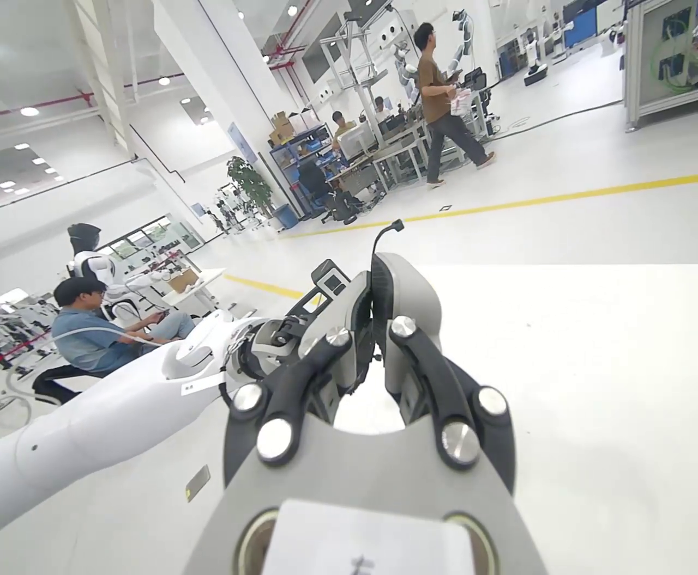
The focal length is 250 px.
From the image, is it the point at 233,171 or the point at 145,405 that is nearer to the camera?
the point at 145,405

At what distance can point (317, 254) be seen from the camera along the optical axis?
133.94 inches

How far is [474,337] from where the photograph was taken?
0.47 m

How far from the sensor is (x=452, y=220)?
2466 mm

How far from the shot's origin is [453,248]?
206.5 cm

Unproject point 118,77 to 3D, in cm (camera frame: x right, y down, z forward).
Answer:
(-451.1, -343.2, 432.8)

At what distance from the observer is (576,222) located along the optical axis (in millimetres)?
1638

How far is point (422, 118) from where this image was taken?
368.3 cm

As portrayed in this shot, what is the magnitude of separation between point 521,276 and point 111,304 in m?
3.01

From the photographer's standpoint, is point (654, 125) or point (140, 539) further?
point (654, 125)

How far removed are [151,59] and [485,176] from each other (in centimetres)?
659.9

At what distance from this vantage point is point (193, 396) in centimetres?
26.3

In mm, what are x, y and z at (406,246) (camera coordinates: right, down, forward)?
(368, -225, 2462)

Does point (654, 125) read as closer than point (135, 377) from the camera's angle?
No

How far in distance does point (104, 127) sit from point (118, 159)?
749mm

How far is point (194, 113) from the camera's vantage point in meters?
5.74

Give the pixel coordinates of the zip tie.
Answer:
(396, 222)

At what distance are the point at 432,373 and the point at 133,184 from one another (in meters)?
7.65
